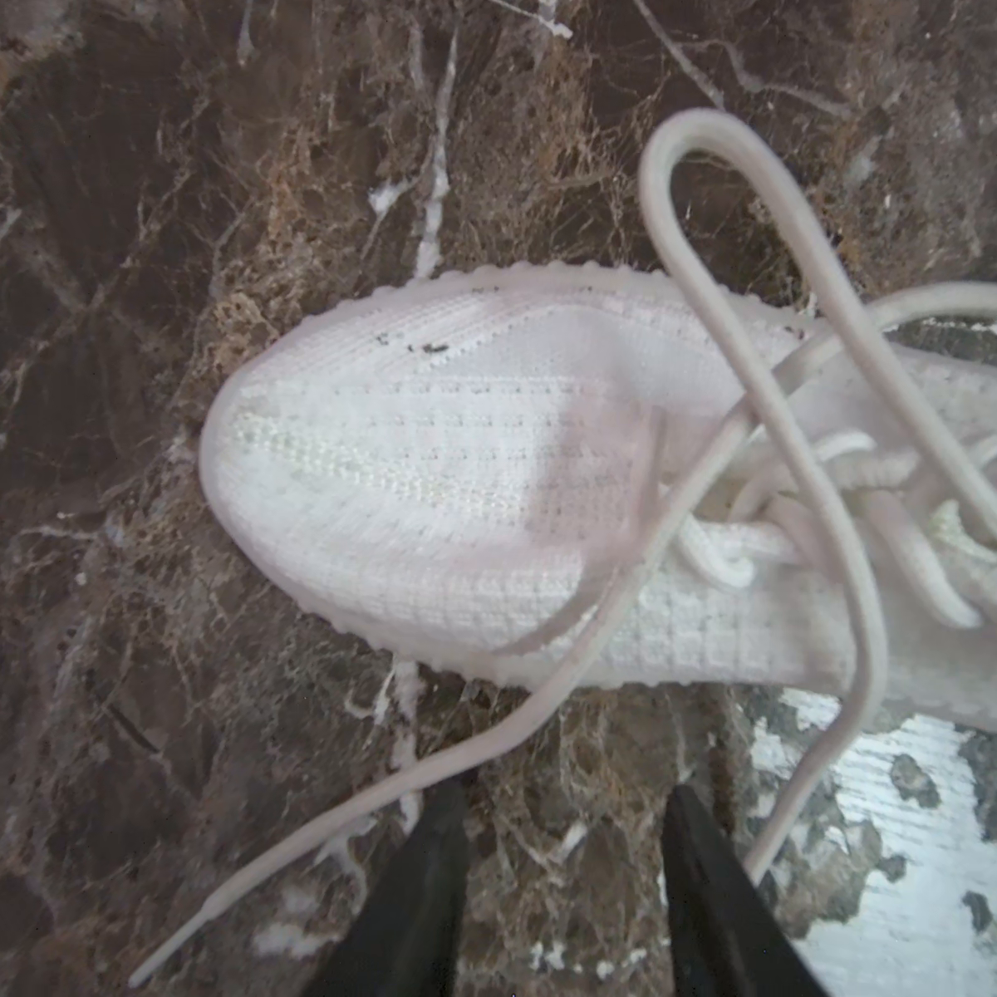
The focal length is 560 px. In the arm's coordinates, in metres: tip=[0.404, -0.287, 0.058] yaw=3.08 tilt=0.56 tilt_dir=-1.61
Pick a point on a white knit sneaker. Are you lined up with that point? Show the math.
White knit sneaker: pixel (519, 493)
Going straight down, the gripper lands at: (558, 729)
Gap right in the image ≈ -0.008 m
Gap up in the image ≈ 0.054 m
Image right, in the arm's axes = (cos(yaw), sin(yaw)) = (cos(3.08), sin(3.08)) = (-0.998, 0.062)
Image up, in the arm's axes = (-sin(yaw), cos(yaw)) = (-0.062, -0.998)
Move = gap right · image right + gap up · image up = -0.008 · (-0.998, 0.062) + 0.054 · (-0.062, -0.998) = (0.005, -0.054) m
New position = tip + move = (0.404, -0.287) + (0.005, -0.054) = (0.409, -0.341) m
Distance to move = √(0.005² + (-0.054)²) = 0.054 m
Lined up (within 0.02 m)? 0.054 ≥ 0.02, so no
